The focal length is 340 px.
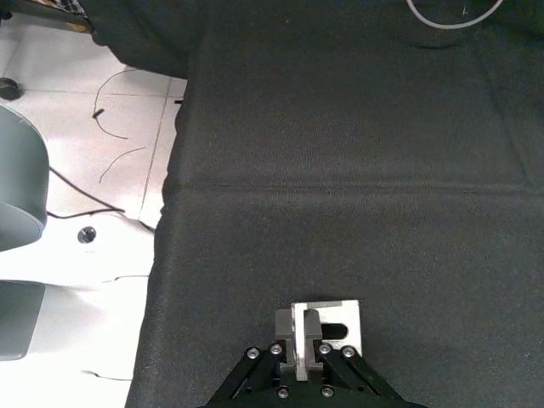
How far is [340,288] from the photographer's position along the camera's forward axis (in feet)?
0.68

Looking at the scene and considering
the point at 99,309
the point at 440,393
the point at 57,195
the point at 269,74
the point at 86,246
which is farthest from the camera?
the point at 57,195

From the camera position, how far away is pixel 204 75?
27.2 centimetres

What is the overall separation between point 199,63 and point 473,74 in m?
0.23

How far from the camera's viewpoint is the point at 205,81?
27.0 centimetres

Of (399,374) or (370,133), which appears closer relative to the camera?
(399,374)

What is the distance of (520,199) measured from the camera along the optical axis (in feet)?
0.76

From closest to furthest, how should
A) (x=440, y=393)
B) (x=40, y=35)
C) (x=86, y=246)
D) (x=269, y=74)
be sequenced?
(x=440, y=393) → (x=269, y=74) → (x=86, y=246) → (x=40, y=35)

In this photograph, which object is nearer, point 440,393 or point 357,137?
point 440,393

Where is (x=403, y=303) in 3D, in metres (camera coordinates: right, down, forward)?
(0.081, 0.061, 0.205)

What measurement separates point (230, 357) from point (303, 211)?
0.10 m

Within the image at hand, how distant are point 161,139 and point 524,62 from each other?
90.0 cm

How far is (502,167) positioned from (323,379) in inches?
8.21

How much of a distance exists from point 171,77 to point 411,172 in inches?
40.32

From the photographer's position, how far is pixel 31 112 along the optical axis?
3.452ft

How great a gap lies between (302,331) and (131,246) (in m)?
0.58

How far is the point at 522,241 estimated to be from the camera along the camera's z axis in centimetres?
22.1

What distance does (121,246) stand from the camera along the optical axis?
647 mm

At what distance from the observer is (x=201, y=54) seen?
11.07 inches

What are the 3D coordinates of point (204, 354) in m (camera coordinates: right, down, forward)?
(-0.039, 0.087, 0.192)

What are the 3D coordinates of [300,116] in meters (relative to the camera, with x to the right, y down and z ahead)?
(0.022, -0.067, 0.257)

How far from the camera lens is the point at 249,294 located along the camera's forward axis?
8.10 inches
